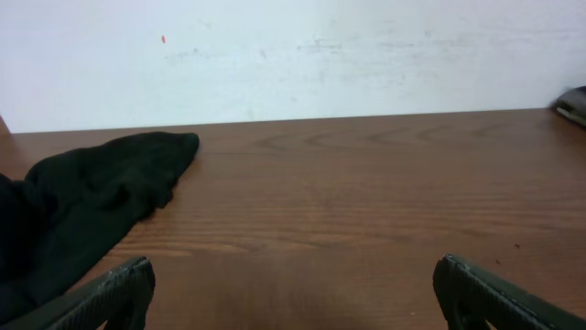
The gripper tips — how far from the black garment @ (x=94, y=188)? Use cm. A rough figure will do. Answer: 38 cm away.
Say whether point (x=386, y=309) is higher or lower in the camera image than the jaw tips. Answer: In the camera image, point (x=386, y=309) appears lower than the jaw tips.
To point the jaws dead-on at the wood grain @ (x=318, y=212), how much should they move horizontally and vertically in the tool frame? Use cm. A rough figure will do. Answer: You'd move 3 cm right and 15 cm down.
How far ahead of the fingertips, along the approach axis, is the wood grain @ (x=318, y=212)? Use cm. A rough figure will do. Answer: Around 24 cm to go.
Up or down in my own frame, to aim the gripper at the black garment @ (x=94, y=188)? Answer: Go down.
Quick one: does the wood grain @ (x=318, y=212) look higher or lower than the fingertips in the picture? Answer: The wood grain @ (x=318, y=212) is higher in the picture.
